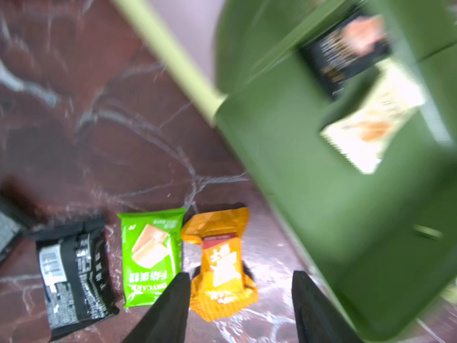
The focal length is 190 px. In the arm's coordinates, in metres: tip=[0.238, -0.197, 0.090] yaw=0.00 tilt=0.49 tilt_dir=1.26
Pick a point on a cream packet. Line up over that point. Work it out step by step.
Cream packet: at (373, 119)
Where the gripper would land: (228, 236)
Gap right in the picture ≈ 0.127 m
Gap up in the picture ≈ 0.093 m
Picture right, in the arm's axes = (cos(yaw), sin(yaw)) = (cos(0.00), sin(0.00)) = (1.000, 0.000)
Picture up, in the arm's axes = (-sin(yaw), cos(yaw)) = (0.000, 1.000)
Move = gap right × picture right + gap up × picture up = 0.127 × (1.000, 0.000) + 0.093 × (0.000, 1.000) = (0.127, 0.093) m
Target = tip + move = (0.238, -0.197) + (0.127, 0.093) = (0.365, -0.104) m
Distance to move = √(0.127² + 0.093²) = 0.157 m
Lined up before the move (within 0.02 m)? 0.157 ≥ 0.02, so no
